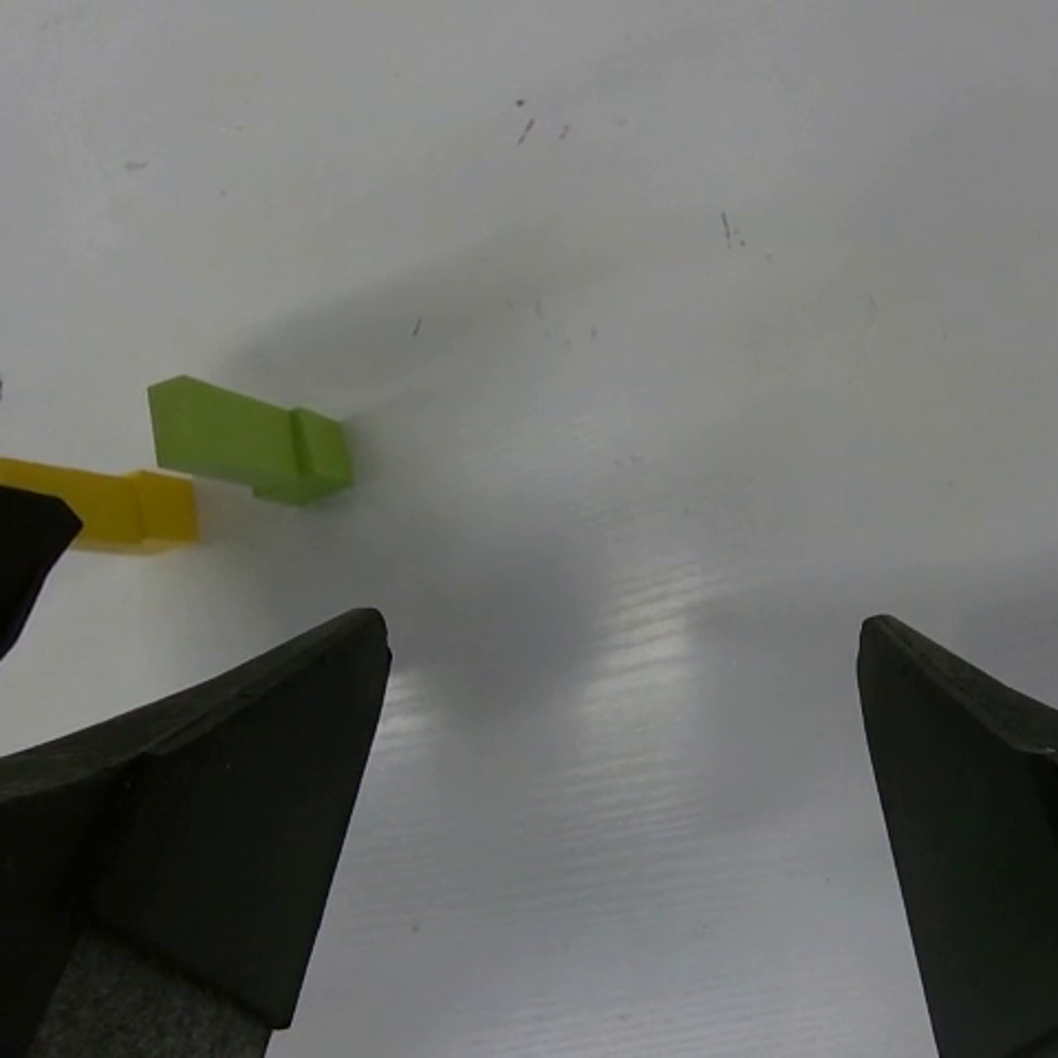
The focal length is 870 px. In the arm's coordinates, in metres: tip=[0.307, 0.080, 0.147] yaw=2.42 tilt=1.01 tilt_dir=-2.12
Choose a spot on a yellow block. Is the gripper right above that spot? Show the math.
Yellow block: at (139, 512)
Spot straight below the gripper: (746, 630)
Error right in the image ≈ -0.211 m
Error up in the image ≈ 0.040 m
Image right, in the arm's axes = (cos(yaw), sin(yaw)) = (cos(2.42), sin(2.42)) = (-0.751, 0.661)
Image up, in the arm's axes = (-sin(yaw), cos(yaw)) = (-0.661, -0.751)
Move = error right · image right + error up · image up = -0.211 · (-0.751, 0.661) + 0.040 · (-0.661, -0.751) = (0.132, -0.170) m
Goal = tip + move = (0.307, 0.080) + (0.132, -0.170) = (0.439, -0.090) m
Length of the move = √(0.132² + (-0.170)²) = 0.215 m
Lined up (within 0.02 m)? 0.215 ≥ 0.02, so no
